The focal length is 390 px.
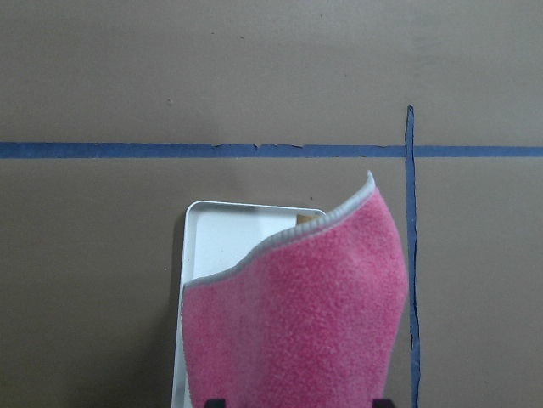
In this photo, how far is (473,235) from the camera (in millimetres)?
356

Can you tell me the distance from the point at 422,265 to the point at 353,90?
15.8cm

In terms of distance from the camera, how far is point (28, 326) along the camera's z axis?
24.3cm

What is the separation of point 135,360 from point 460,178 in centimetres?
30.1

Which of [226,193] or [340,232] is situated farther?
[226,193]

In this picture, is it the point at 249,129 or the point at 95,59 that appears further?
the point at 249,129

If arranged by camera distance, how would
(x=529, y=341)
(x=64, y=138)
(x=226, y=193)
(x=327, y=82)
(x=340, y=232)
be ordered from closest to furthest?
(x=340, y=232)
(x=64, y=138)
(x=226, y=193)
(x=327, y=82)
(x=529, y=341)

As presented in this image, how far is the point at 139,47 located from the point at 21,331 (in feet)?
0.639

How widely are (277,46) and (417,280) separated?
0.222 metres

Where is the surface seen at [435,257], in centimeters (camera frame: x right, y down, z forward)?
(14.2, 4.5, 34.3)

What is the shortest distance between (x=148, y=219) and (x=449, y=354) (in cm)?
28.2

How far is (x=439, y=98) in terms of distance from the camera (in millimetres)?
341

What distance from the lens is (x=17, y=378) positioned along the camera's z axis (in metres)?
0.241

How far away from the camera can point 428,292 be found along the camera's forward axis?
34.1 centimetres

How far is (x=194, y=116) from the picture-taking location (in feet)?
0.897

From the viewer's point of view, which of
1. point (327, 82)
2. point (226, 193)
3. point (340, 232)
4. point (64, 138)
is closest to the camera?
point (340, 232)

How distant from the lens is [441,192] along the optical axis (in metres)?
0.344

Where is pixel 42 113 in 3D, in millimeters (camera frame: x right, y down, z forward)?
(-142, -57, 243)

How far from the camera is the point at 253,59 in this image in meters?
0.286

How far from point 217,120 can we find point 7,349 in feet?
0.645

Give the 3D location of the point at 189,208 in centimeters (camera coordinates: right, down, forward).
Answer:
(-5.6, 0.2, 27.0)

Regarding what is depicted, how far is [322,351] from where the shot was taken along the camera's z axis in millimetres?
142
